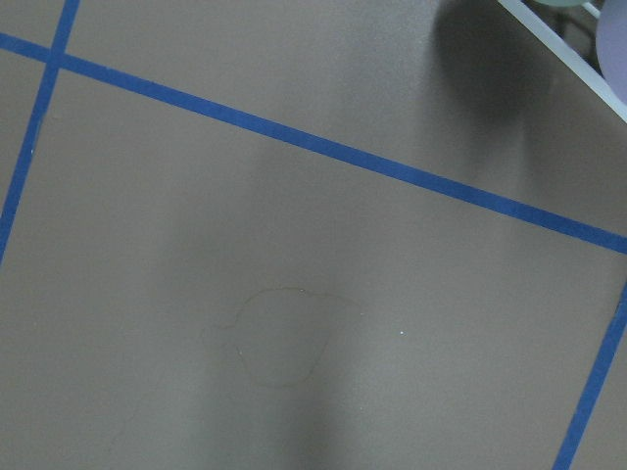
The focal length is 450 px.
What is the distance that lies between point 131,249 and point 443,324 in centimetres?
21.2

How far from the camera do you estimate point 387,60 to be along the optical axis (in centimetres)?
28.5

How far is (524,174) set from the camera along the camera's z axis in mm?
282

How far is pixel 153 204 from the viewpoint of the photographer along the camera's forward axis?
0.988 feet

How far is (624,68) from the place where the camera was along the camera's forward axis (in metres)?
0.20

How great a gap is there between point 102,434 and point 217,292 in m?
0.13

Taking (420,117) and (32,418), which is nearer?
(420,117)

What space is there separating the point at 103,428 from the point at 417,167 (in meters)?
0.28

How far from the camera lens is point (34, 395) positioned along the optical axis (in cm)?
31.5

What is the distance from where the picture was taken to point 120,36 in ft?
0.97

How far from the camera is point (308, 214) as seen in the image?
0.29 meters

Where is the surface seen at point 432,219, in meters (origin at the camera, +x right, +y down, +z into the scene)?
(0.076, -0.009, 0.288)

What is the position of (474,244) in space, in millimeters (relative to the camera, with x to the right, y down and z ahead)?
(102, 7, 287)

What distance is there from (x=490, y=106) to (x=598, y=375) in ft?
0.60

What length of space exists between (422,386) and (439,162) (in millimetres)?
145

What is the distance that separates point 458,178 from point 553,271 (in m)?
0.08

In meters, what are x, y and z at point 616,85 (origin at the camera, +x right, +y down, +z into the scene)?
(0.144, -0.070, 0.214)

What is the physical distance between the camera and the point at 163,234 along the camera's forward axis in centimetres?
30.2

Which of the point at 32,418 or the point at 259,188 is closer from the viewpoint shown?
the point at 259,188

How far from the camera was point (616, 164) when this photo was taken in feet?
0.91

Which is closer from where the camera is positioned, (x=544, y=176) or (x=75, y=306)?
(x=544, y=176)
